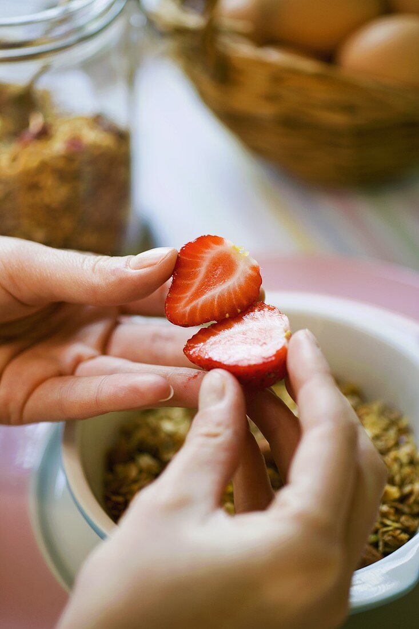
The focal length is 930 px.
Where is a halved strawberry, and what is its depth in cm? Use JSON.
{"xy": [244, 345], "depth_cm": 29.5}
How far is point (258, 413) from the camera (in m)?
0.308
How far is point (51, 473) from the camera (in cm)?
35.9
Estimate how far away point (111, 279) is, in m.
0.317
